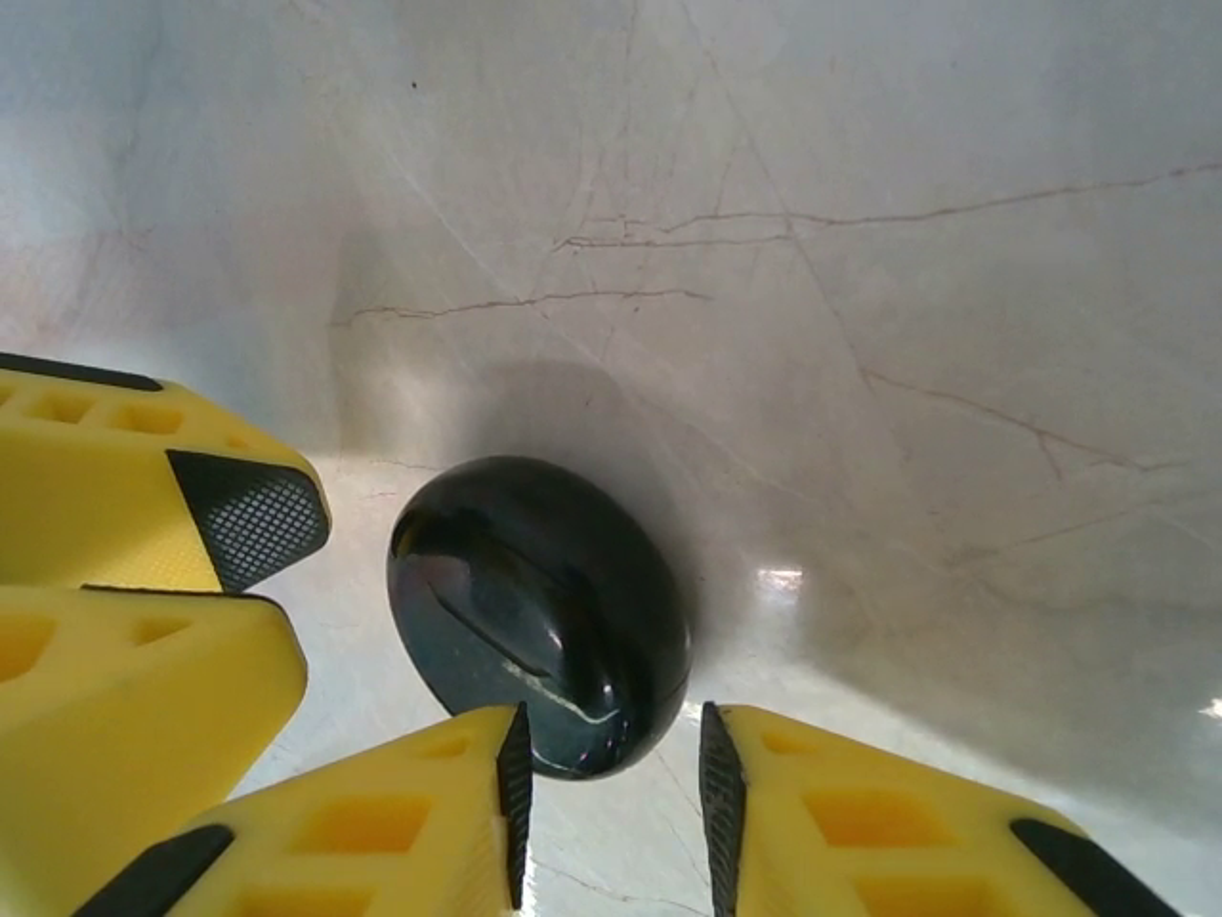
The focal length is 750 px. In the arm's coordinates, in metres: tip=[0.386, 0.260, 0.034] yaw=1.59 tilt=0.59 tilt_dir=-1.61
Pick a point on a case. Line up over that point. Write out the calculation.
Case: pixel (535, 602)
Spot straight below the gripper: (623, 732)
Gap right in the picture ~ -0.012 m
Gap up in the picture ~ 0.016 m
Picture right, in the arm's axes = (cos(yaw), sin(yaw)) = (cos(1.59), sin(1.59)) = (-0.019, 1.000)
Picture up, in the arm's axes = (-sin(yaw), cos(yaw)) = (-1.000, -0.019)
Move = gap right * picture right + gap up * picture up = -0.012 * (-0.019, 1.000) + 0.016 * (-1.000, -0.019) = (-0.016, -0.012) m
Goal = tip + move = (0.386, 0.260) + (-0.016, -0.012) = (0.370, 0.248) m
Distance to move = sqrt((-0.016)**2 + (-0.012)**2) = 0.02000 m
Already lined up (within 0.02 m)? 0.02000 >= 0.02, so no
